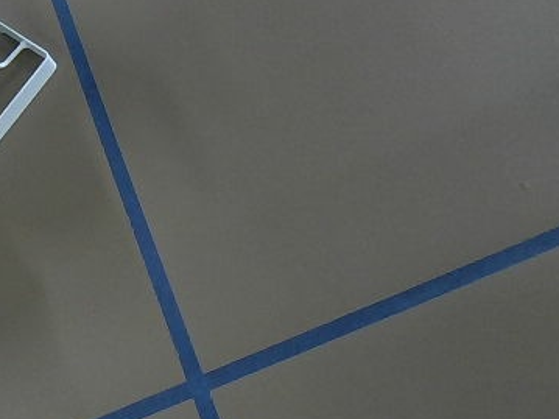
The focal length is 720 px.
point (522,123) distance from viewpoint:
42.5 cm
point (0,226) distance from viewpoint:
44.5 cm
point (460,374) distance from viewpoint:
38.2 cm
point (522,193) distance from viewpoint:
41.1 cm
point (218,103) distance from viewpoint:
45.5 cm
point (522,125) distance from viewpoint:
42.5 cm
